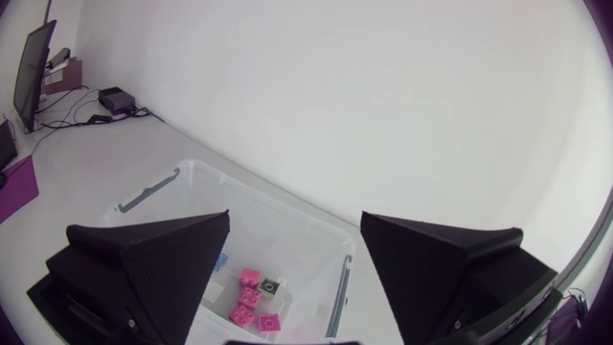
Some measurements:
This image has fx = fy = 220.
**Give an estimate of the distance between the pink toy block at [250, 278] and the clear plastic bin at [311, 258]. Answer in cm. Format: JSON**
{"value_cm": 11.4}

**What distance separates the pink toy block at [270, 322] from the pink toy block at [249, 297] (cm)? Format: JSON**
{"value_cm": 5.5}

